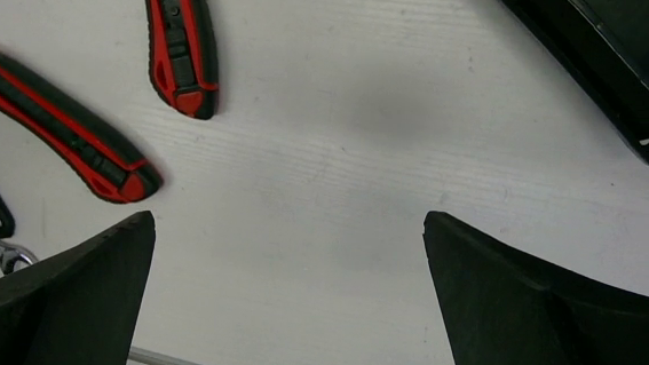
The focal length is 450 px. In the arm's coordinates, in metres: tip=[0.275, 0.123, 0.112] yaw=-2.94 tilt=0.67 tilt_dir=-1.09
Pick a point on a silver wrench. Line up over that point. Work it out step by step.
Silver wrench: at (10, 256)
Going straight down, the gripper lands at: (332, 152)
Gap right in the image ≈ -0.238 m
Gap up in the image ≈ -0.086 m
Image right, in the arm's axes = (cos(yaw), sin(yaw)) = (cos(-2.94), sin(-2.94)) = (-0.980, -0.200)
Image up, in the arm's axes = (-sin(yaw), cos(yaw)) = (0.200, -0.980)
Move = gap right · image right + gap up · image up = -0.238 · (-0.980, -0.200) + (-0.086) · (0.200, -0.980) = (0.216, 0.132) m
Goal = tip + move = (0.275, 0.123) + (0.216, 0.132) = (0.491, 0.255) m
Length of the move = √(0.216² + 0.132²) = 0.253 m
Lined up to begin with (within 0.02 m)? 0.253 ≥ 0.02, so no
